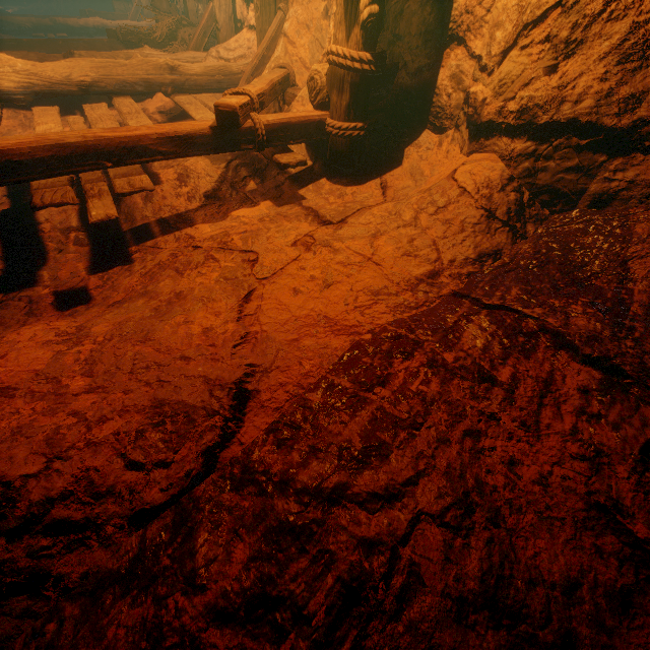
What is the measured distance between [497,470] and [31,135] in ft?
10.8

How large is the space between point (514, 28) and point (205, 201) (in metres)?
2.73

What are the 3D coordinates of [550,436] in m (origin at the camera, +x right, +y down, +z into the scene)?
(0.91, 0.45, 1.30)

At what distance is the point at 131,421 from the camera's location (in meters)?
1.27

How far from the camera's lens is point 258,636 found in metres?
0.80

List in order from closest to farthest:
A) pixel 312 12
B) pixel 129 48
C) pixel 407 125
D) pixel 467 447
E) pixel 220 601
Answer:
pixel 220 601 → pixel 467 447 → pixel 407 125 → pixel 312 12 → pixel 129 48

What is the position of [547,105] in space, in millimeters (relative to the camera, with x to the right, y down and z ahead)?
(1408, -1389, 2053)

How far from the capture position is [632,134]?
189 centimetres

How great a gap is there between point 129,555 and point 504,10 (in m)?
3.54

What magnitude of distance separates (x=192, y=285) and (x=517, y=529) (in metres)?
2.15

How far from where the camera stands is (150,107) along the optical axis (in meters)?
4.88

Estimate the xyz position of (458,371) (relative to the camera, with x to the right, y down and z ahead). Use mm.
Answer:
(619, 214, 1506)

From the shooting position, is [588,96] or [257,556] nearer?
[257,556]

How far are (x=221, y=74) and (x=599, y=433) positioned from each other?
557 cm

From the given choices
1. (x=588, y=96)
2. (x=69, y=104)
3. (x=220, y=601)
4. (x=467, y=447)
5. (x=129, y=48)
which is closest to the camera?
(x=220, y=601)

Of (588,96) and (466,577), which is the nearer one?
(466,577)

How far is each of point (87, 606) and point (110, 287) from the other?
198 cm

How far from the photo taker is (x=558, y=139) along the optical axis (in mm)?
2094

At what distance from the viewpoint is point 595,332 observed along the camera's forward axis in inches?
63.9

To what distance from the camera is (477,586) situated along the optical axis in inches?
38.5

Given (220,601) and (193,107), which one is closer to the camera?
(220,601)

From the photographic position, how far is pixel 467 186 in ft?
7.79

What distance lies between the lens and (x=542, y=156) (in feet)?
7.20
